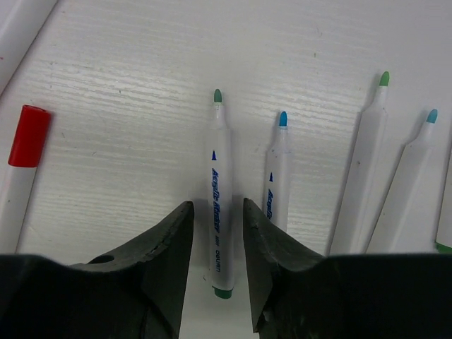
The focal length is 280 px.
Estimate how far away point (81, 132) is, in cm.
14.3
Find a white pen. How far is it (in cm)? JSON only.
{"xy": [219, 133], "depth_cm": 14.5}
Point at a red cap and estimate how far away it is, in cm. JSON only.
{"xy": [33, 123], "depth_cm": 13.6}
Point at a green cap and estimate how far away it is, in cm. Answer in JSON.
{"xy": [222, 293], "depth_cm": 15.8}
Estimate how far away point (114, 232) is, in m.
0.153
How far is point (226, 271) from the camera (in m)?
0.154
